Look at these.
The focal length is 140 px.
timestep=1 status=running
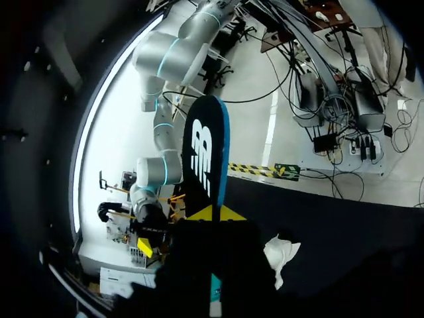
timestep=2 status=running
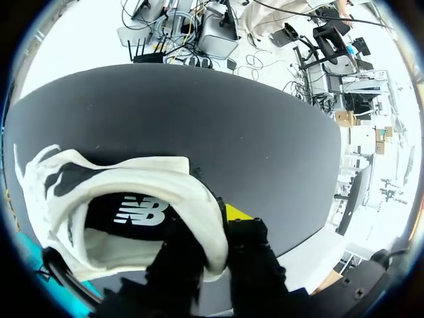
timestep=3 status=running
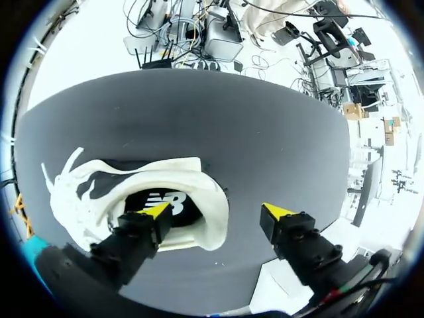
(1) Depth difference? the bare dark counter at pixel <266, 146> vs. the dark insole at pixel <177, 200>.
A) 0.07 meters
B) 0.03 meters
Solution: A)
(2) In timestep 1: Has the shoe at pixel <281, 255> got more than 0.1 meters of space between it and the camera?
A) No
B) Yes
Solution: B)
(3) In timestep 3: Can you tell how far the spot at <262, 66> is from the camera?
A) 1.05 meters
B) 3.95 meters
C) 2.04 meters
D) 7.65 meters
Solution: A)
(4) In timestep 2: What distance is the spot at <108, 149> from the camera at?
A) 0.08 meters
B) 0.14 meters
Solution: B)
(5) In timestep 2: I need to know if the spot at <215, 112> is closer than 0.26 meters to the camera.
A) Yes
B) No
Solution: A)
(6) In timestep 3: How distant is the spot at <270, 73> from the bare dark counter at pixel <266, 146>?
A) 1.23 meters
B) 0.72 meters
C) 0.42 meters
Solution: A)
